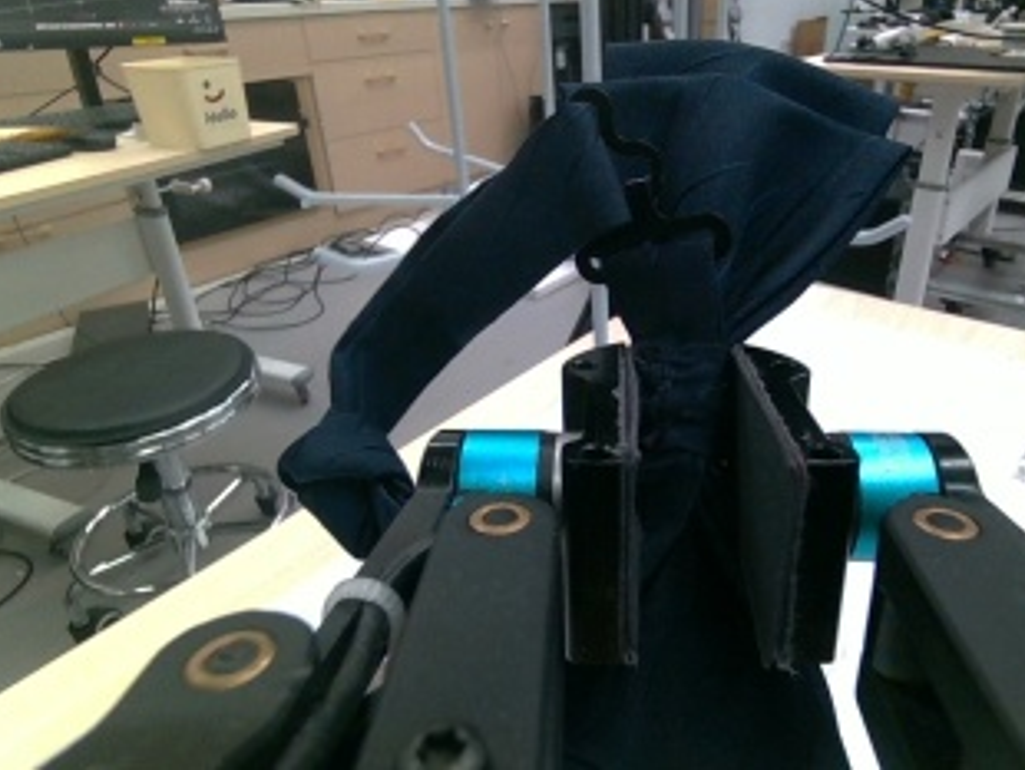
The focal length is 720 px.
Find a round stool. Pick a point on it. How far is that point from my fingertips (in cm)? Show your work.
Where the fingertips would meet: pixel (670, 420), depth ≈ 11.4 cm
Round stool: pixel (127, 398), depth ≈ 96.1 cm
Ahead = object depth − fingertip depth = 96.1 − 11.4 = 84.7 cm
Right of the fingertips ≈ -65.9 cm
Down from the fingertips ≈ 2.6 cm
Straight-line distance = √(ahead² + right² + down²) = √(84.7² + (-65.9)² + 2.6²) = 107.3 cm
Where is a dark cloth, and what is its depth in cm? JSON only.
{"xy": [709, 166], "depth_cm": 9.7}
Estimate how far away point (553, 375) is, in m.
0.585
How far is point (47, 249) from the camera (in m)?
1.506
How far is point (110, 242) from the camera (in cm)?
163.5
